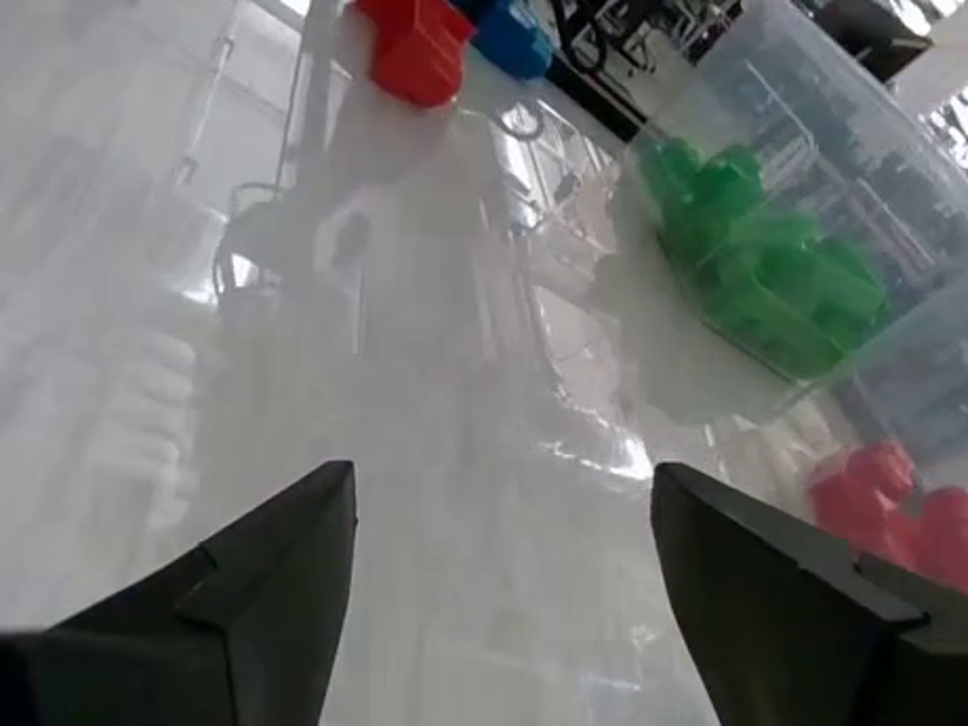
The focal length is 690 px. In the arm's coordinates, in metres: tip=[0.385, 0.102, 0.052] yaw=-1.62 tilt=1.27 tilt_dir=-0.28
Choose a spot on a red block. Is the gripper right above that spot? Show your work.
Red block: pixel (428, 32)
Spot straight below the gripper: (323, 642)
Gap right in the picture ~ -0.008 m (measured parallel to the ground, though from here the point appears right of the landing spot)
Gap up in the picture ~ 0.287 m
Picture right, in the arm's axes = (cos(yaw), sin(yaw)) = (cos(-1.62), sin(-1.62)) = (-0.049, -0.999)
Picture up, in the arm's axes = (-sin(yaw), cos(yaw)) = (0.999, -0.049)
Move = gap right * picture right + gap up * picture up = -0.008 * (-0.049, -0.999) + 0.287 * (0.999, -0.049) = (0.287, -0.006) m
Goal = tip + move = (0.385, 0.102) + (0.287, -0.006) = (0.672, 0.096) m
Length of the move = sqrt(0.287**2 + (-0.006)**2) = 0.287 m
Lined up (within 0.02 m)? 0.287 >= 0.02, so no
